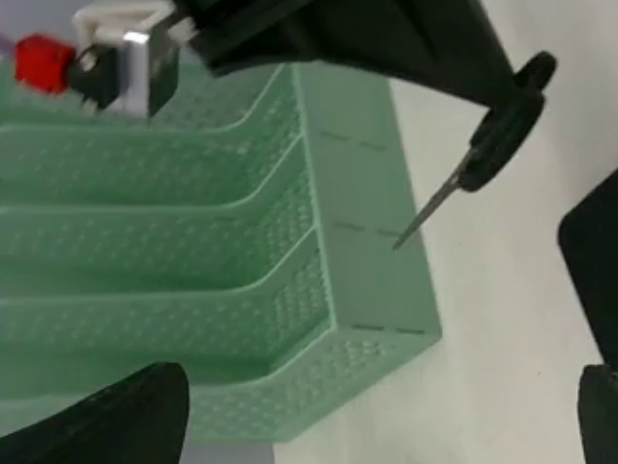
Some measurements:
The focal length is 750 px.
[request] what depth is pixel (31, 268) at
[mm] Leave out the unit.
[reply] 685
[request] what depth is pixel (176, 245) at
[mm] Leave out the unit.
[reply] 687
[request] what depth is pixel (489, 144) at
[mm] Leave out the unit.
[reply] 283
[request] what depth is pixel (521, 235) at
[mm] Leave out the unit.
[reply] 470
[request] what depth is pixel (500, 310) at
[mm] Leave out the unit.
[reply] 477
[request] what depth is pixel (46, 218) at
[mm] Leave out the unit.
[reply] 630
